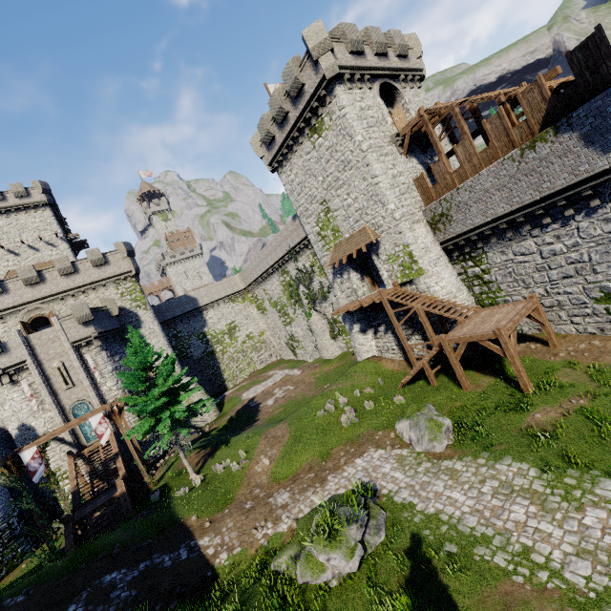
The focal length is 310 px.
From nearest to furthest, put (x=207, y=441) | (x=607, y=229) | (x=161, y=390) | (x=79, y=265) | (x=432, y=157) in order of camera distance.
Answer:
(x=607, y=229), (x=161, y=390), (x=432, y=157), (x=207, y=441), (x=79, y=265)

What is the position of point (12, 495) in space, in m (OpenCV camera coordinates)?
(-24.72, 16.09, 25.81)

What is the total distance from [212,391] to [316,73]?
129 feet

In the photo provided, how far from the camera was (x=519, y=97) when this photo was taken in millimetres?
13812

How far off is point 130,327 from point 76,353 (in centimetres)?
1211

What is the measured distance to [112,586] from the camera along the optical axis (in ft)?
39.9

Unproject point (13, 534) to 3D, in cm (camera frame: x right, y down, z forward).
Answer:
(-2215, 1737, 2320)

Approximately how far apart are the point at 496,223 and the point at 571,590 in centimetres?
1541

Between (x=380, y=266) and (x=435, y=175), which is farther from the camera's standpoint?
(x=380, y=266)

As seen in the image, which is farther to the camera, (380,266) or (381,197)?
(380,266)

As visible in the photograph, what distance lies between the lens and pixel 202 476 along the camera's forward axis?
20.2 metres

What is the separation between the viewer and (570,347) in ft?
50.2

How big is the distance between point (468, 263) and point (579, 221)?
666 centimetres

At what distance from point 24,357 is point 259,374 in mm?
26239

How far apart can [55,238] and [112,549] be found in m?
42.9

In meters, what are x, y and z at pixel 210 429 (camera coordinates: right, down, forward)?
(-9.84, 12.80, 31.64)

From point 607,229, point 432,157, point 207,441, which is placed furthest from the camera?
point 207,441

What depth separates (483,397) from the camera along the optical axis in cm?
1522

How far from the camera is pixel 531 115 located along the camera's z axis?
13750mm

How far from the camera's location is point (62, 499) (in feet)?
77.7

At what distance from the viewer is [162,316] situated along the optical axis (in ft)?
143

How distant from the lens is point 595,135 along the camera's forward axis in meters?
11.7

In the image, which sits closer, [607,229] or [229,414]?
[607,229]
